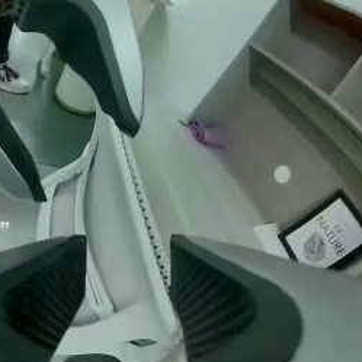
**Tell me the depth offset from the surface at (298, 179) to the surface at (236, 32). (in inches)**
6.3

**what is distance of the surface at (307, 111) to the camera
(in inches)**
23.6

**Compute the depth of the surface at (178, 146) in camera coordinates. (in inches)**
24.5

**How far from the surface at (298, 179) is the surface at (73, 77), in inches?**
43.3

